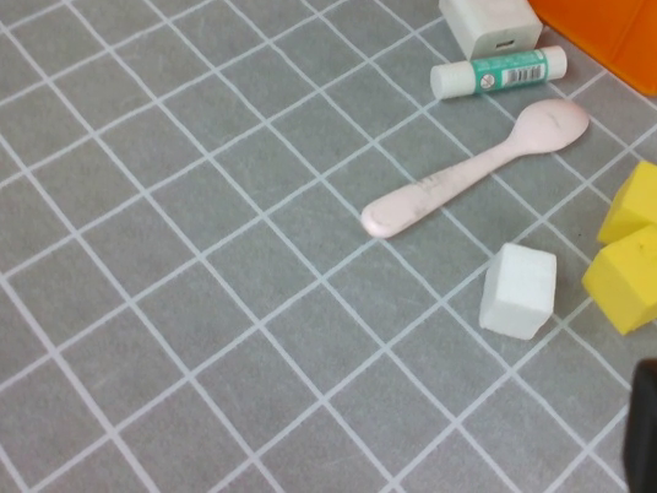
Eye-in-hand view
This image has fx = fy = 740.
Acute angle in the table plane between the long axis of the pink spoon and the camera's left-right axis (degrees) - 31 deg
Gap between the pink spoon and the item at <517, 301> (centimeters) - 5 cm
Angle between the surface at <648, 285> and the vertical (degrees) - 86 deg
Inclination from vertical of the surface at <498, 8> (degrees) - 88 deg
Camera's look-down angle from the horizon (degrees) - 61 deg
